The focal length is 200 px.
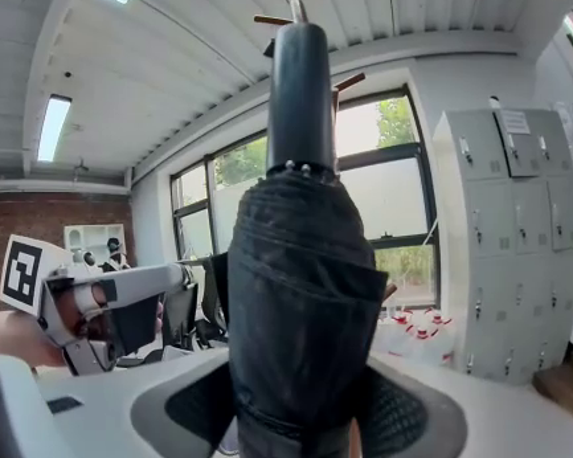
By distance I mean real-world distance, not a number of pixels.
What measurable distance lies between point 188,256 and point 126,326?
3237 mm

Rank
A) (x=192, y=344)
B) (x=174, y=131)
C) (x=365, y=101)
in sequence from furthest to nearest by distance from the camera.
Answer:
(x=174, y=131) → (x=365, y=101) → (x=192, y=344)

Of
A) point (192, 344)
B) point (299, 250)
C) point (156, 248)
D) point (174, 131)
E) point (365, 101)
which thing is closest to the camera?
point (299, 250)

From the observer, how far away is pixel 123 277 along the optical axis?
0.155 m

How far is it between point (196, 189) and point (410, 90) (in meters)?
3.034

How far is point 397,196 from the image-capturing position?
1.731m

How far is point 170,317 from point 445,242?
80.86 inches

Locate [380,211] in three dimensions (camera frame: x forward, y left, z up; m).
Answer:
(1.807, -0.902, 0.185)

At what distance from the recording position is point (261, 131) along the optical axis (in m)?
2.409

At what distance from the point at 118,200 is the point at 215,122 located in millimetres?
2559

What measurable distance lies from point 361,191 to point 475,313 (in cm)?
141.3

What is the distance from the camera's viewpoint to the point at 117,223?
307.9 centimetres

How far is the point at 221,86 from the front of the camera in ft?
6.270

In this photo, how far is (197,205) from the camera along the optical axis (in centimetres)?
290.0

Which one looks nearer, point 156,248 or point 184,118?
point 184,118

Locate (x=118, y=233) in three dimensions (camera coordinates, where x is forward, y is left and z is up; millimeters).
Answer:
(2979, 2977, -13)

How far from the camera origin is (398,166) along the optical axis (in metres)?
1.719

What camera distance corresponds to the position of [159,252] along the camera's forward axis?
9.571 ft

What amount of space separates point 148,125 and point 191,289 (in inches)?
91.40

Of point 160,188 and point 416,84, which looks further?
point 160,188

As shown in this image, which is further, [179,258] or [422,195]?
[179,258]

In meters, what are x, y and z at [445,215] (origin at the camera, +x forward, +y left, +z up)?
(1.258, -1.195, 0.132)

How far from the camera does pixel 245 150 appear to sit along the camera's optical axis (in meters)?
2.549
